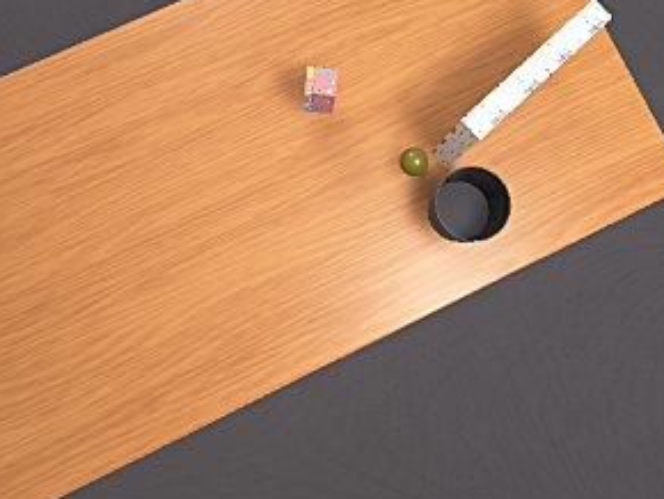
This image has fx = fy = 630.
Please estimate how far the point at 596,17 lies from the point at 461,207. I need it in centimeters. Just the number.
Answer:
32.9
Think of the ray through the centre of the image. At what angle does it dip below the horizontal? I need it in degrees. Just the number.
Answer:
85
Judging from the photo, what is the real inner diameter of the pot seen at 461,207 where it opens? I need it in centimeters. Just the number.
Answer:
10.7
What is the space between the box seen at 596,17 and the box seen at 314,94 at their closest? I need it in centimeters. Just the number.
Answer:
16.9
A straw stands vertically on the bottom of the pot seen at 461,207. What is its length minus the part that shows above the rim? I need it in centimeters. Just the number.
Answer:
8.3
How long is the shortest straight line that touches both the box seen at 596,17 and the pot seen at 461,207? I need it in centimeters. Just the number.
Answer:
1.7
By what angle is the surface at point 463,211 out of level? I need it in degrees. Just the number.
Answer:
0
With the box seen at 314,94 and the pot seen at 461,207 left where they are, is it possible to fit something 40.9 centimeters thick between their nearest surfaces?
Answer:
No
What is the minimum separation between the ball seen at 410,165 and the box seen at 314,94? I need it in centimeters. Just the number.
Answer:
12.7
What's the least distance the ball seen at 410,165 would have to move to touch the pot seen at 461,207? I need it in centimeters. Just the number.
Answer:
3.1
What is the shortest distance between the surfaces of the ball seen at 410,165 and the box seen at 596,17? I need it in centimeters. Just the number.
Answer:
1.5
